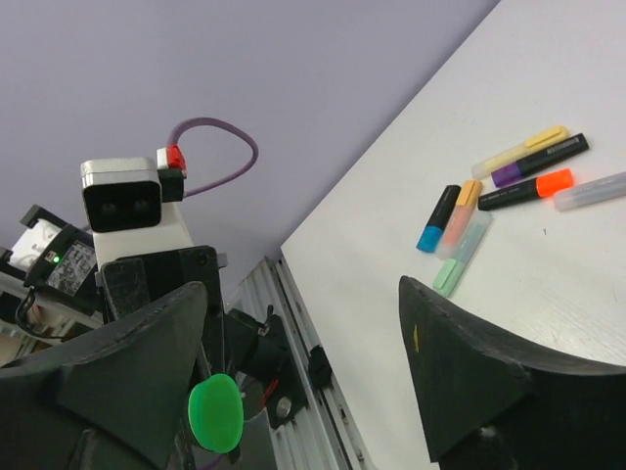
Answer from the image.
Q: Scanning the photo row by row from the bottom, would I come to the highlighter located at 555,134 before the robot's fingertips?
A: no
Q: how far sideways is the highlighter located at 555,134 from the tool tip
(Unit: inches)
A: 11 inches to the right
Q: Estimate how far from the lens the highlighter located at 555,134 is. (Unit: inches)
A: 17 inches
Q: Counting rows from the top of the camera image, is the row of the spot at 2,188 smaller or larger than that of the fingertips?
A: smaller
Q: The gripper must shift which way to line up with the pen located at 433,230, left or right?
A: right
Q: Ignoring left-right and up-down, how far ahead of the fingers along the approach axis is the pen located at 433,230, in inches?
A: 10 inches
